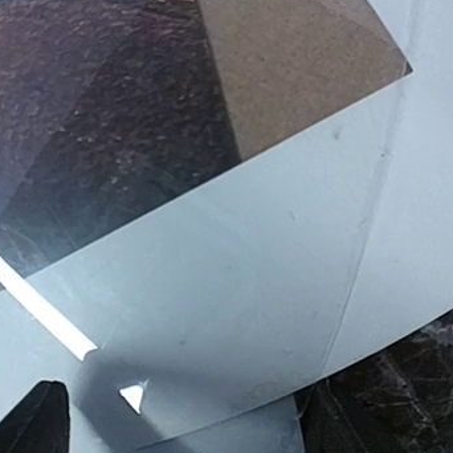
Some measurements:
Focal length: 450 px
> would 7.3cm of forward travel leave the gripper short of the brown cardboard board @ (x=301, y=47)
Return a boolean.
False
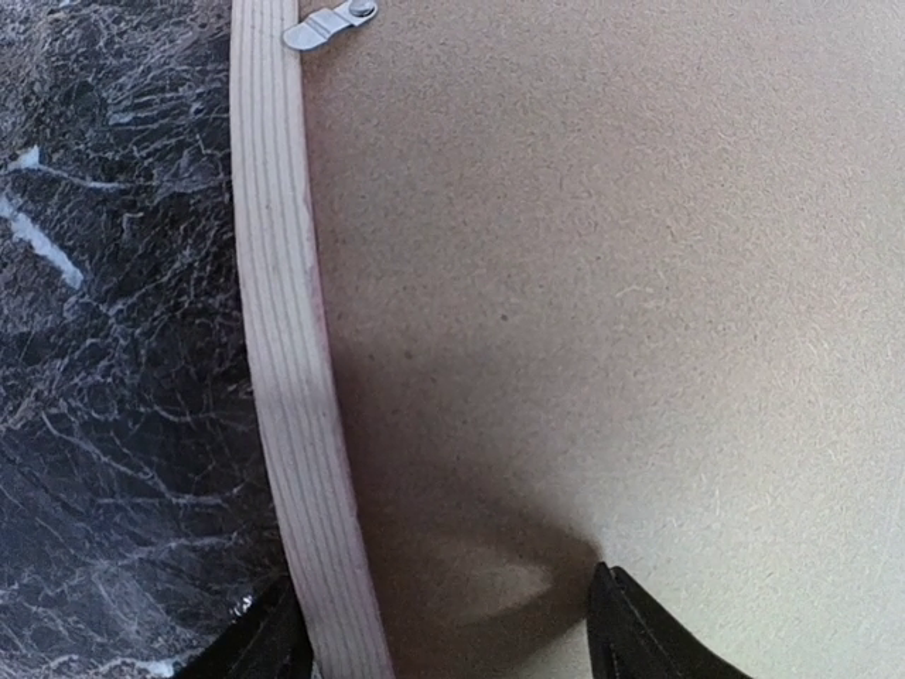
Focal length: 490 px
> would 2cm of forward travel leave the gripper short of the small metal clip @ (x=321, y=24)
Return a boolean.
True
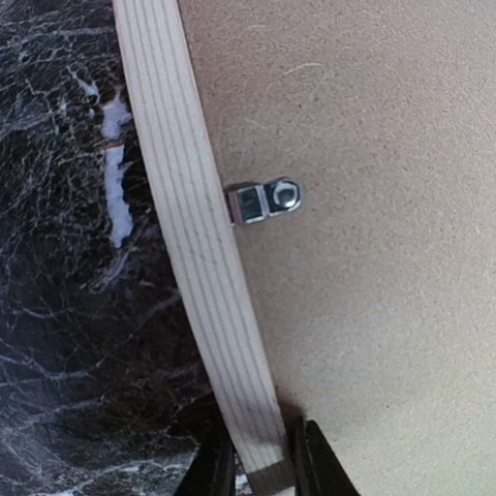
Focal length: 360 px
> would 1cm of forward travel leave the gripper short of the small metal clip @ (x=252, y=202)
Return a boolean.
True
